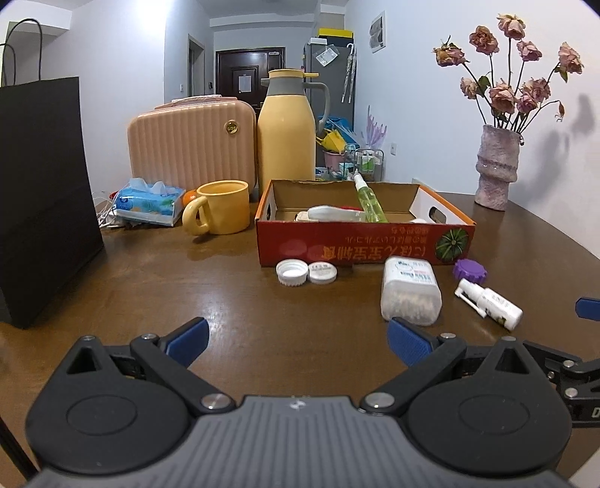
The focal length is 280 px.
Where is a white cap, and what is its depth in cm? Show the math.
Pixel: (292, 271)
Opposite edges: (276, 272), (308, 272)
Span in pixels = 308 - 276 = 32 px
Physical span ≈ 3.9 cm
Depth = focal length * physical span / span in pixels = 280 * 3.9 / 32 = 34.1 cm
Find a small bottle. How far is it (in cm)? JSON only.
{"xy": [486, 302], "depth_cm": 28.3}
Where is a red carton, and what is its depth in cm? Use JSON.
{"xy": [338, 243], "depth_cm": 37.2}
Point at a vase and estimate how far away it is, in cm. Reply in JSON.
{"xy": [501, 144], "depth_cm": 57.8}
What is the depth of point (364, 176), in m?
2.19
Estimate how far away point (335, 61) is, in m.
2.59
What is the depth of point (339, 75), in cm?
266.5
